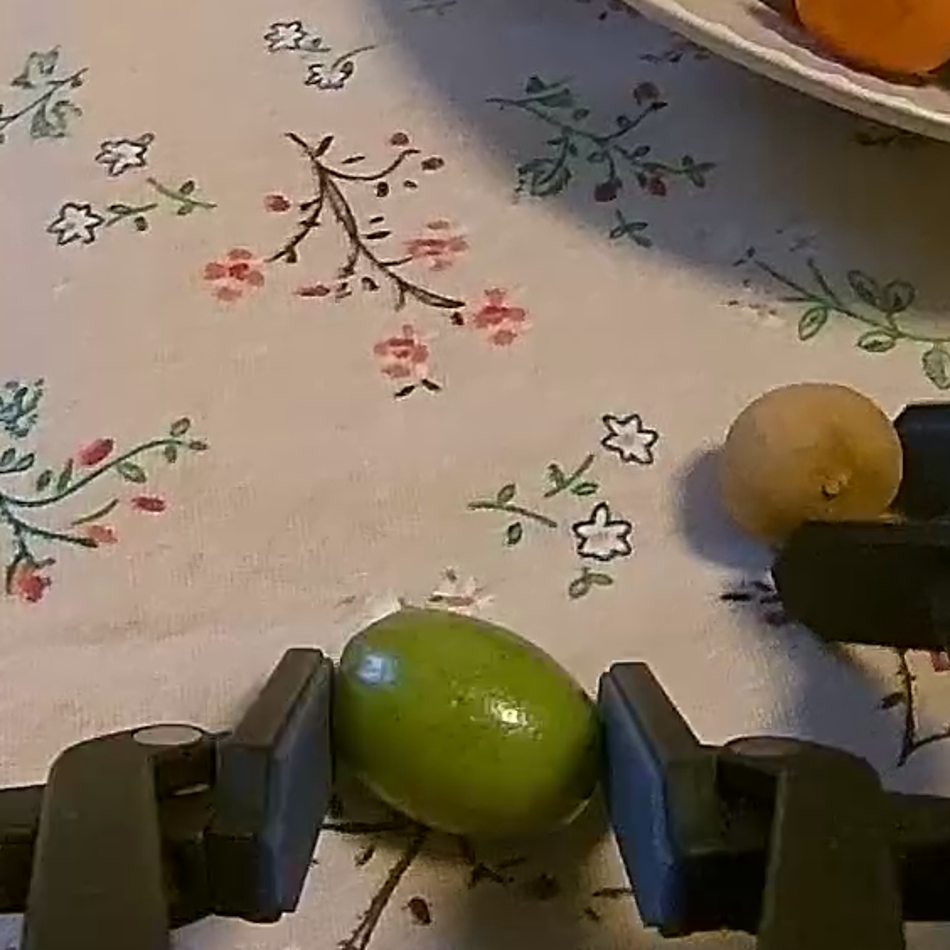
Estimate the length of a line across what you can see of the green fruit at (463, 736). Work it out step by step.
Physical size ≈ 2.6 cm
Endpoints: (440, 830), (491, 626)
Apparent size = √((491 - 440)² + (830 - 626)²) = 210 px
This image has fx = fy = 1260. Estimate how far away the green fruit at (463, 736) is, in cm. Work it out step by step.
Distance from the camera = focal length · physical size / apparent size = 1260 · 2.6 / 210 = 15.6 cm
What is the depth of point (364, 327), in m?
0.205
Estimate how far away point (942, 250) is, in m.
0.230
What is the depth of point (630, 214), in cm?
22.7
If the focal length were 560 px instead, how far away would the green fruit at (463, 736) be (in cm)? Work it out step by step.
Distance from the camera = focal length · physical size / apparent size = 560 · 2.6 / 210 = 6.9 cm
